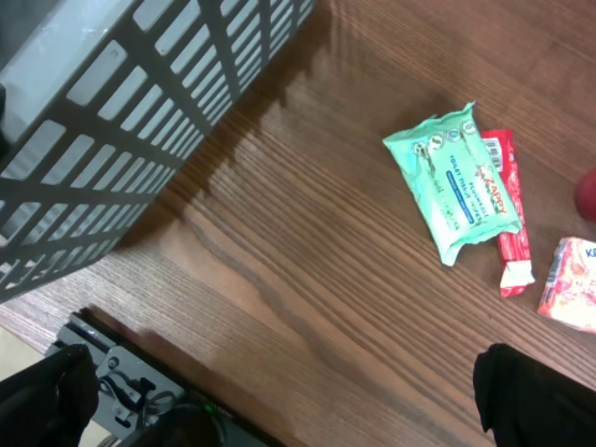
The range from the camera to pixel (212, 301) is 0.375 meters.
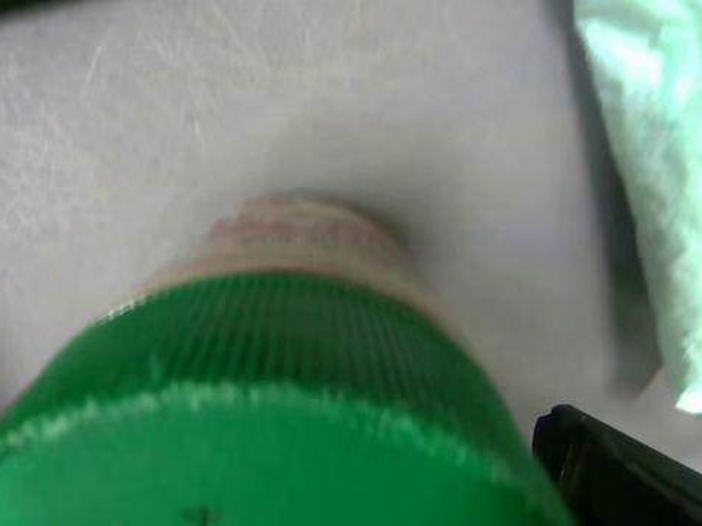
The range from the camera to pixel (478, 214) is 0.116 meters.
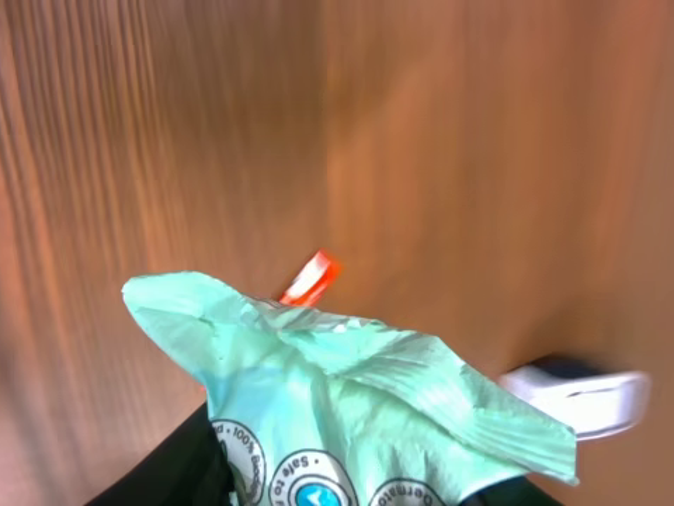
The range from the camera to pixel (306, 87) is 0.352 meters.
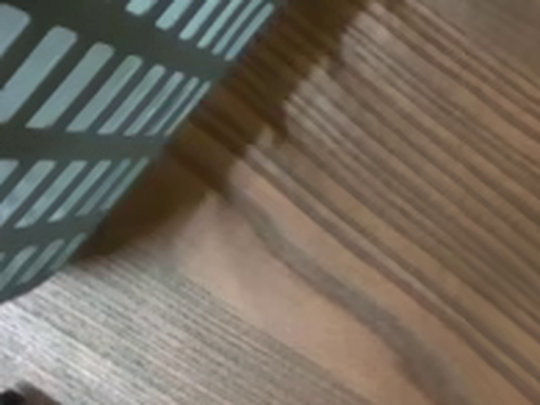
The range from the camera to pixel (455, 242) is 0.368 meters.
